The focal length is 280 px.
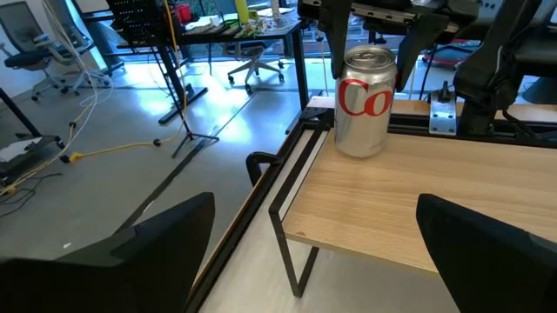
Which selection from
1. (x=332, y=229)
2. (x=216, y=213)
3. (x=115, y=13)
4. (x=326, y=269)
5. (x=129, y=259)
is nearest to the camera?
(x=129, y=259)

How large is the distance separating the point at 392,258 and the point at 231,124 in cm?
237.2

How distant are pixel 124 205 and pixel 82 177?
658mm

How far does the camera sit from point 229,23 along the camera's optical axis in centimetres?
209.6

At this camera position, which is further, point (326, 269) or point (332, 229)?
point (326, 269)

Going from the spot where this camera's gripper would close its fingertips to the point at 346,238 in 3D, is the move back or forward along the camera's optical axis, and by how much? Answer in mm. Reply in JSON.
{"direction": "forward", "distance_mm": 163}

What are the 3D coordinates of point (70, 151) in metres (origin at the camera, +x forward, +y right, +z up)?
(2.603, -1.968, 0.071)

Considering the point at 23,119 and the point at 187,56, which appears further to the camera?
the point at 187,56

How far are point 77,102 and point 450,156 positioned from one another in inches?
170.74

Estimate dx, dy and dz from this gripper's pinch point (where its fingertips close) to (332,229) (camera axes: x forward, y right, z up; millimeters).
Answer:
(173, 42, -51)

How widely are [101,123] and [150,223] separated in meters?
3.458

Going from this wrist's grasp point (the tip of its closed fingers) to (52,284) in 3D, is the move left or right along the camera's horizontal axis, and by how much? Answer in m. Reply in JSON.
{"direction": "left", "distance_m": 0.049}

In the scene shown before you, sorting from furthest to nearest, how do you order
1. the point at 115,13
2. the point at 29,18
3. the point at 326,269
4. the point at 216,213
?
the point at 29,18, the point at 115,13, the point at 216,213, the point at 326,269

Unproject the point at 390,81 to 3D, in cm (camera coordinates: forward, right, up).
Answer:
(28.6, 11.2, 8.0)

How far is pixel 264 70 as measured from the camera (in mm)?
3378

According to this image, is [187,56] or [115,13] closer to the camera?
[115,13]

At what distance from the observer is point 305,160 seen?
0.362 meters

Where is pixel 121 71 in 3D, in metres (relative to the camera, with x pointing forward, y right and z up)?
(4.242, -2.421, 1.331)

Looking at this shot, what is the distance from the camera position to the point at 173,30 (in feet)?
6.578

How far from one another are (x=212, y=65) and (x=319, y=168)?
374.2cm

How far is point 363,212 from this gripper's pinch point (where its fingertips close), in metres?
0.202

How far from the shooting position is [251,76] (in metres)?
3.285

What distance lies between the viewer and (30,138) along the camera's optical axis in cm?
275.6

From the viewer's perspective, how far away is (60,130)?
9.822ft

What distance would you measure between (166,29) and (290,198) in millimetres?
2101

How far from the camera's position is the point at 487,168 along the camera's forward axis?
31.4 centimetres

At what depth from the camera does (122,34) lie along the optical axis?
210.7 centimetres
